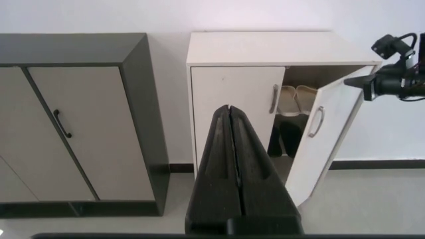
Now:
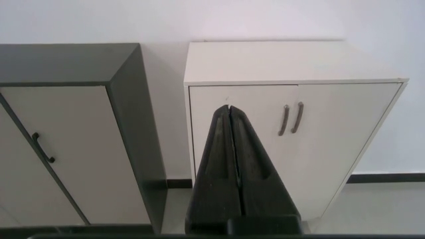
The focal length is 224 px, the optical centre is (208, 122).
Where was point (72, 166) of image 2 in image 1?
[86, 142]
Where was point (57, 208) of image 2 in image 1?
[71, 184]
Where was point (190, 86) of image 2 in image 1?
[192, 67]
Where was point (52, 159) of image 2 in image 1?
[70, 134]
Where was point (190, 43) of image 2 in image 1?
[192, 33]
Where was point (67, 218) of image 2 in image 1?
[79, 193]
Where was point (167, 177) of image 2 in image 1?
[169, 162]
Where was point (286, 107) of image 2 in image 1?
[275, 86]
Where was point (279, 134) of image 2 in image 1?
[269, 112]
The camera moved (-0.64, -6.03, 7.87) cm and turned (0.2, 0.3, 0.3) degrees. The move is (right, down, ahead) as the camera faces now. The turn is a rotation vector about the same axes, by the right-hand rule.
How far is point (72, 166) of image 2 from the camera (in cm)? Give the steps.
In image 1: (86, 142)
Lens distortion: small
Corrected for the turn = (86, 142) rotated by (-0.2, -0.3, -0.3) degrees = (85, 143)
Parallax in y = 143 − 166 = -23 px
Pixels from centre = 143 − 122 = 21 px
Depth = (focal length × move down − pixels from centre × move ahead) ÷ parallax = (224 × (-6.03) − 21 × 7.87) ÷ (-23) = (-1350.72 − 165.27) ÷ (-23) = -1515.99 ÷ (-23) = 65.9 cm
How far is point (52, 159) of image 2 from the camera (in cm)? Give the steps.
In image 1: (70, 134)
Lens distortion: small
Corrected for the turn = (70, 134) rotated by (-0.2, -0.3, -0.3) degrees = (68, 136)
Parallax in y = 136 − 159 = -23 px
Pixels from centre = 136 − 122 = 14 px
Depth = (focal length × move down − pixels from centre × move ahead) ÷ parallax = (224 × (-6.03) − 14 × 7.87) ÷ (-23) = (-1350.72 − 110.18) ÷ (-23) = -1460.9 ÷ (-23) = 63.5 cm
